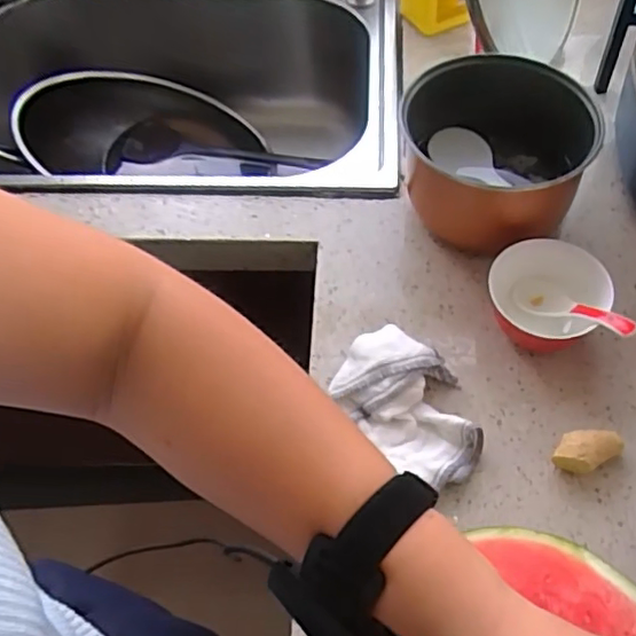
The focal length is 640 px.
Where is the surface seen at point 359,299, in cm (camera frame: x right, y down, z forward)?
(4.9, -1.6, 64.5)

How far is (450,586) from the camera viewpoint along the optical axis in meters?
0.244

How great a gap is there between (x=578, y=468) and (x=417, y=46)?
0.647 metres

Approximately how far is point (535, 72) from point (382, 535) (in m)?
0.570

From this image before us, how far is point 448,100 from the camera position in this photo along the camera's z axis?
27.48 inches

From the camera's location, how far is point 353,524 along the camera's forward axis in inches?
10.22

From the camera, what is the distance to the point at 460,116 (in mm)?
704

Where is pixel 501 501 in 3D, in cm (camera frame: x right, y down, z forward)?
(15.9, 15.6, 51.0)

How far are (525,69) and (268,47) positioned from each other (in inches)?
19.76

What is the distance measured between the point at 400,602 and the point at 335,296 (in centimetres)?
42.7

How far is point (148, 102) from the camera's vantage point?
105.7 cm

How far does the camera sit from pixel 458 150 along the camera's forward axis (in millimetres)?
720

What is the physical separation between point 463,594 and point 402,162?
0.580 metres

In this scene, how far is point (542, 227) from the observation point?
60.7 cm

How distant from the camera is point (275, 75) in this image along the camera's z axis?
108.5 centimetres

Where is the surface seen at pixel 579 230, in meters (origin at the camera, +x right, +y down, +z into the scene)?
(0.291, -0.094, 0.672)

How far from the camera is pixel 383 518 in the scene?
0.261m

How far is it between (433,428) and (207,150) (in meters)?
0.651
